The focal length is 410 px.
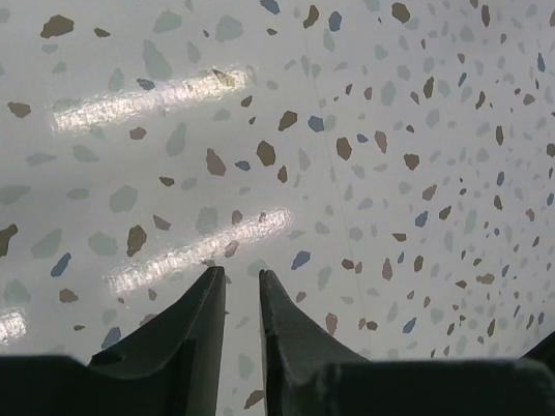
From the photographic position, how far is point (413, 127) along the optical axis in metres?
0.367

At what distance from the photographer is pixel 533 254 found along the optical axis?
0.479 meters

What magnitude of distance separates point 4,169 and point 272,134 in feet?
0.568

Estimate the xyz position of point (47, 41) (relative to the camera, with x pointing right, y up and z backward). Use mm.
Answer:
(-132, 95, -224)

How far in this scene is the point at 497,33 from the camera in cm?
41.0

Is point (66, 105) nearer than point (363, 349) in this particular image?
Yes

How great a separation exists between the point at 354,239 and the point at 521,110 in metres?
0.256

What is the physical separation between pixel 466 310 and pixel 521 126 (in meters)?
0.208

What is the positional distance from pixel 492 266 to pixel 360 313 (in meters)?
0.184

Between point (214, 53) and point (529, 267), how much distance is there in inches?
17.02

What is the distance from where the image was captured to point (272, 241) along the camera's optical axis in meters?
0.309

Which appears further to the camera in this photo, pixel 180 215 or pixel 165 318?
pixel 180 215

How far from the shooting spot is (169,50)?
257mm

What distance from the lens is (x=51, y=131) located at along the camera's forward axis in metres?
0.230

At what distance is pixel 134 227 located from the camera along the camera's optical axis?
0.846 feet

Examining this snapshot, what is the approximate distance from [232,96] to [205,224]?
0.299ft

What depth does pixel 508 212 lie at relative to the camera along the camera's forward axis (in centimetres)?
44.8

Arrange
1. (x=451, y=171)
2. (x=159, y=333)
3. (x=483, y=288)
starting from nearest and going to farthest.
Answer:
(x=159, y=333)
(x=451, y=171)
(x=483, y=288)

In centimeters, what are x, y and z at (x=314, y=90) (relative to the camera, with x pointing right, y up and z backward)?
(2.8, 9.1, -31.3)

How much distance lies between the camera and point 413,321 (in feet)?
1.288

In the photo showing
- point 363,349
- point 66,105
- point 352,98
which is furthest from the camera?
point 363,349

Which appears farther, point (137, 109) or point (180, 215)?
point (180, 215)

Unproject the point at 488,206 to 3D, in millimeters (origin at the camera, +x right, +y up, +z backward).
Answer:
(222, 2, -430)
